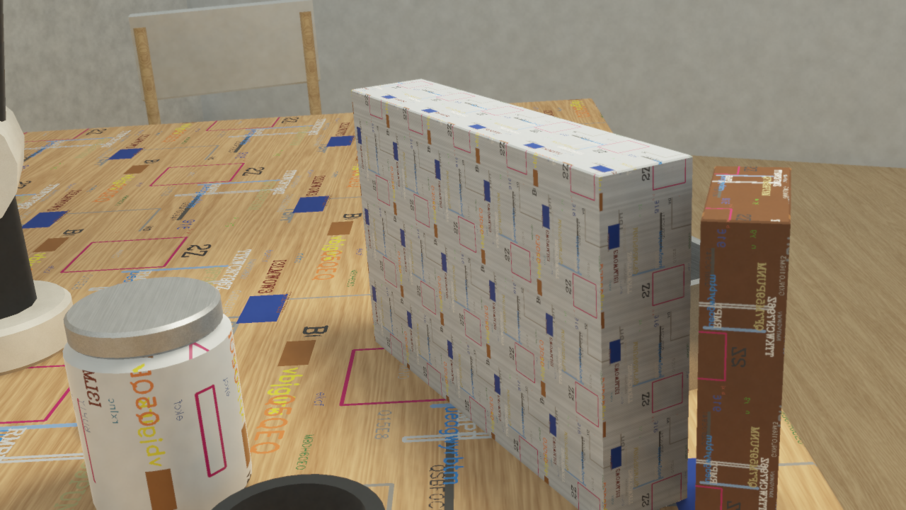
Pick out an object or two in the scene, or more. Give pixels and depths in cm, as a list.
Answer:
- jar [157,395]: 53.2 cm

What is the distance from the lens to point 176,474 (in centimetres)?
54.8

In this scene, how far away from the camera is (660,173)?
48.8 centimetres

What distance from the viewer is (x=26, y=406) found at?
0.712 metres

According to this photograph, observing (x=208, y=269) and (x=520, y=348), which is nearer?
(x=520, y=348)

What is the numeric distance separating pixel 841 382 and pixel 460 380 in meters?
1.849

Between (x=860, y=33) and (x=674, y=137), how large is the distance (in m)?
0.793

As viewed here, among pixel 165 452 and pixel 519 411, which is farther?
pixel 519 411

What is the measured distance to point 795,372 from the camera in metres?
2.342

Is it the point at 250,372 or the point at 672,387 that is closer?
the point at 672,387

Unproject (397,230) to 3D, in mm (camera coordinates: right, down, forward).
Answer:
(-37, -16, 694)

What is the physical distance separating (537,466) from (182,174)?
0.831 metres

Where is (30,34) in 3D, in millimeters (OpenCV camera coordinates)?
(-1745, -911, 4292)

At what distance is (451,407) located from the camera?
0.673 meters

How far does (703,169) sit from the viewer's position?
3.960 m

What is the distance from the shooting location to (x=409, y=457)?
0.617 meters

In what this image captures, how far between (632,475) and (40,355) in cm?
46.8

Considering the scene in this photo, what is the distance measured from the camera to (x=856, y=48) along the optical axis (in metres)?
3.755
